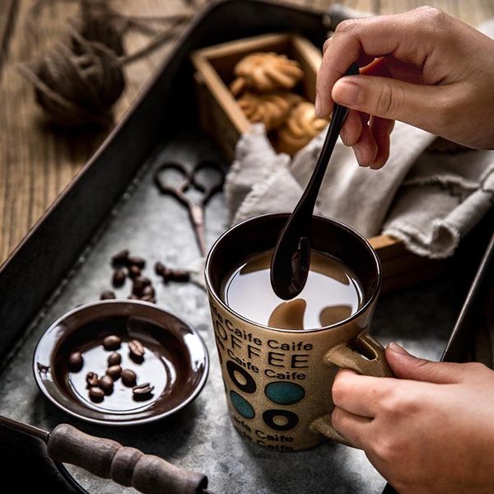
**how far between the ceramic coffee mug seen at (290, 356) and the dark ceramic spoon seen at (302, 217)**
7.5cm

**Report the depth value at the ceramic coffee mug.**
54.4cm

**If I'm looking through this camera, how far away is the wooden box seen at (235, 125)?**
75.9cm

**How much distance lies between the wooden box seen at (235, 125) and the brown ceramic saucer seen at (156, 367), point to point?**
19.5cm

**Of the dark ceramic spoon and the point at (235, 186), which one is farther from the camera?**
the point at (235, 186)

